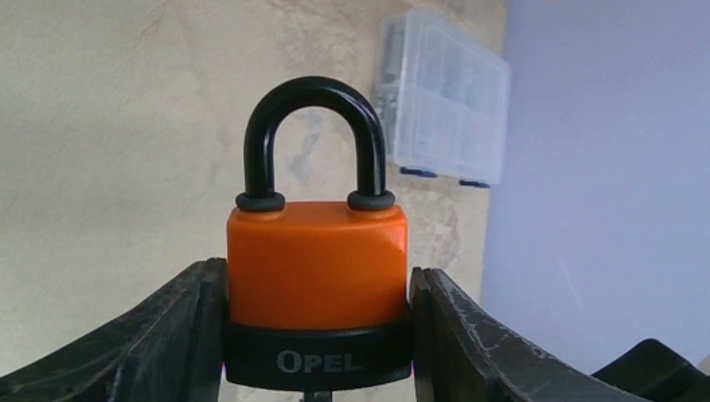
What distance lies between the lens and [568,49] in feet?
2.401

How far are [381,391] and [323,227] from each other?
1.521 ft

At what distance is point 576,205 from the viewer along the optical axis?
71.0 cm

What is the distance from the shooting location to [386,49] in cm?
50.0

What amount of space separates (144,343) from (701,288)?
67.8 centimetres

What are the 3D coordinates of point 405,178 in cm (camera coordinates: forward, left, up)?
(55.7, -4.8, 2.2)

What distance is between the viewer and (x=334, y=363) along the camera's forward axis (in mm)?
127

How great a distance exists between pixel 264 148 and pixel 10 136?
20.5 cm

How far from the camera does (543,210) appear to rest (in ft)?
2.400

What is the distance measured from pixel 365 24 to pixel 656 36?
0.394 meters

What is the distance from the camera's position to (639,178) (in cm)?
67.0

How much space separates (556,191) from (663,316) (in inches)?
7.33

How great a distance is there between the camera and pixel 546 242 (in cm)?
72.7

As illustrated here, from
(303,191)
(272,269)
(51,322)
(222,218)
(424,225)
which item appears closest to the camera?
(272,269)

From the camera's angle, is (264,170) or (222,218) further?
(222,218)

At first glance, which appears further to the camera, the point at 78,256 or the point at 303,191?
the point at 303,191

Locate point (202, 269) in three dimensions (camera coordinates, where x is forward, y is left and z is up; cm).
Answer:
(13.3, 3.5, -1.6)

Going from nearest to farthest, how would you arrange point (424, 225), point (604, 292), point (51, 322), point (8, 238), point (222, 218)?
point (8, 238) → point (51, 322) → point (222, 218) → point (424, 225) → point (604, 292)

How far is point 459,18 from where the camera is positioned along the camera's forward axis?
624 mm

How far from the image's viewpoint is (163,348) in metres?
0.091

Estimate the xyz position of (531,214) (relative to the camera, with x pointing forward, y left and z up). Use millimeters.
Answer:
(740, -226, -17)

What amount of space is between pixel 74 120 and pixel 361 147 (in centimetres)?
22.3

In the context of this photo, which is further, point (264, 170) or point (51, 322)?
point (51, 322)
